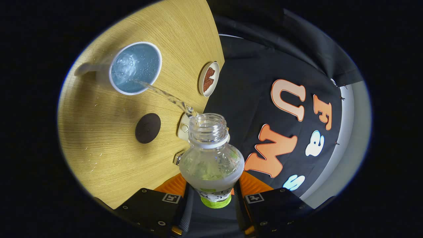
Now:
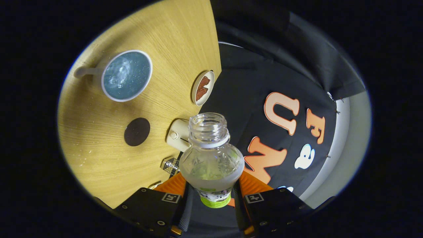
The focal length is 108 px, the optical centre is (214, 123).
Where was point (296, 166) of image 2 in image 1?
[307, 154]
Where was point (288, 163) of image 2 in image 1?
[299, 150]
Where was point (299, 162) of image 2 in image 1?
[309, 149]
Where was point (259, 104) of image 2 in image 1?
[266, 92]
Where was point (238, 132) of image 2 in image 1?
[247, 121]
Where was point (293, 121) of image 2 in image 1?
[301, 107]
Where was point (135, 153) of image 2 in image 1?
[148, 150]
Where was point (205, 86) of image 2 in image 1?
[211, 77]
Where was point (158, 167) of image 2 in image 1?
[170, 163]
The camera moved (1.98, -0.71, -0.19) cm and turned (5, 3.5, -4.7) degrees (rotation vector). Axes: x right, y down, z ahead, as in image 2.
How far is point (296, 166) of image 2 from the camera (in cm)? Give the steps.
Match in image 1: (307, 154)
Lens distortion: too large to triangulate
Depth by eye ≈ 59.1 cm
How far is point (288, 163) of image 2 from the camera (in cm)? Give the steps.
Match in image 1: (299, 150)
Lens distortion: too large to triangulate
Depth by eye ≈ 60.2 cm
